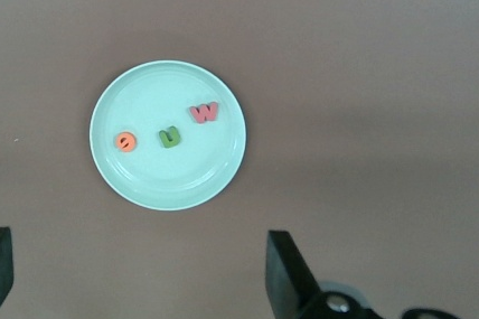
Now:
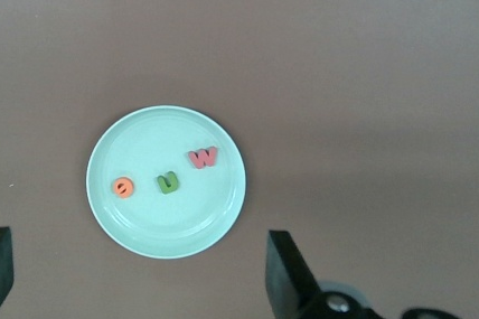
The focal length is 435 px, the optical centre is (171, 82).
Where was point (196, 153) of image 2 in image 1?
[197, 108]
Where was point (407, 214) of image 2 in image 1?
[403, 168]
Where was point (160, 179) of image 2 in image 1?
[162, 134]
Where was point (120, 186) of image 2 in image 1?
[122, 140]
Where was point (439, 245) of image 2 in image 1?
[433, 199]
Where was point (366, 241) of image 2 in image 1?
[362, 194]
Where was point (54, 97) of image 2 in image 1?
[57, 53]
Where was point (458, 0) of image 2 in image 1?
out of view
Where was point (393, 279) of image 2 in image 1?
[387, 231]
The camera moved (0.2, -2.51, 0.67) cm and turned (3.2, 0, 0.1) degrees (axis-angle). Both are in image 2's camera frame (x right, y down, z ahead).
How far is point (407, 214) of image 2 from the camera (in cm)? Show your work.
Same point in image 1: (403, 168)
Lens distortion: small
Without the rotation = (403, 168) rotated by (-3.2, 0, -0.1) degrees = (406, 193)
Parallax in y = 193 - 214 = -21 px
Pixels from centre = 193 - 82 = 111 px
Depth = (focal length · move down - pixels from centre · move ahead) / parallax = (435 · (-2.51) - 111 · 0.67) / (-21) = (-1091.85 - 74.37) / (-21) = -1166.22 / (-21) = 55.5 cm
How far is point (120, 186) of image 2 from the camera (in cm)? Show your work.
Same point in image 1: (122, 140)
Lens distortion: small
Without the rotation = (122, 140) rotated by (-3.2, 0, -0.1) degrees = (122, 165)
Parallax in y = 165 - 186 = -21 px
Pixels from centre = 165 - 82 = 83 px
Depth = (focal length · move down - pixels from centre · move ahead) / parallax = (435 · (-2.51) - 83 · 0.67) / (-21) = (-1091.85 - 55.61) / (-21) = -1147.46 / (-21) = 54.6 cm
